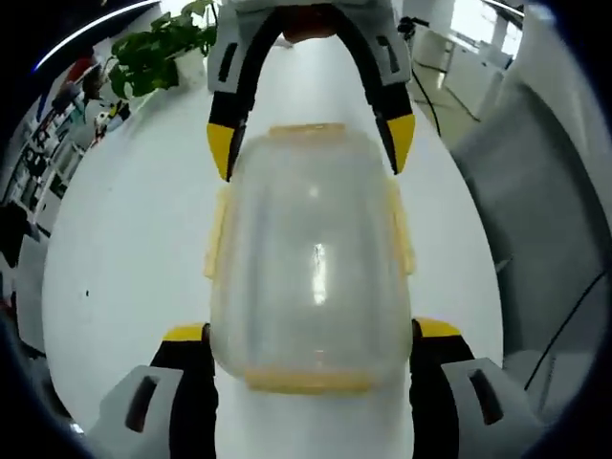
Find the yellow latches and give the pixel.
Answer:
(218, 238)

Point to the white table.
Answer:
[135,238]

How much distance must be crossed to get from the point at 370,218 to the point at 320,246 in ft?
0.169

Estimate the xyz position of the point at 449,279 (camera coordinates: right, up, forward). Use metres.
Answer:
(0.136, -0.049, 0.161)

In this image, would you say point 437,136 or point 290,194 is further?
point 437,136

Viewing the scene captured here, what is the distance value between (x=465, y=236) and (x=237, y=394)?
0.915 ft

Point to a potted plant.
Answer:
(157, 53)

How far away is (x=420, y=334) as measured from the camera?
0.261ft

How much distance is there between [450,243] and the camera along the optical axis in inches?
6.94

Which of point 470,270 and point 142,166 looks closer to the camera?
point 470,270

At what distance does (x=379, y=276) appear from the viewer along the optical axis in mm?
156

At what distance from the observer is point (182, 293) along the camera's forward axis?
169mm

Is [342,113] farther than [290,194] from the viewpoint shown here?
Yes

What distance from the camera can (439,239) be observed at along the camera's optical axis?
0.179 m

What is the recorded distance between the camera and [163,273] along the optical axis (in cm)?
17.7

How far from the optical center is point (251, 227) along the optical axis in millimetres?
172

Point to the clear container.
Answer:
[311,268]

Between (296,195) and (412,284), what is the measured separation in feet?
0.442

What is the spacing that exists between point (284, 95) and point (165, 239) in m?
0.297

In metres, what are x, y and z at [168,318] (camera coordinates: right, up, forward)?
(-0.147, -0.092, 0.157)

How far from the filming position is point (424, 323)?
0.087 meters
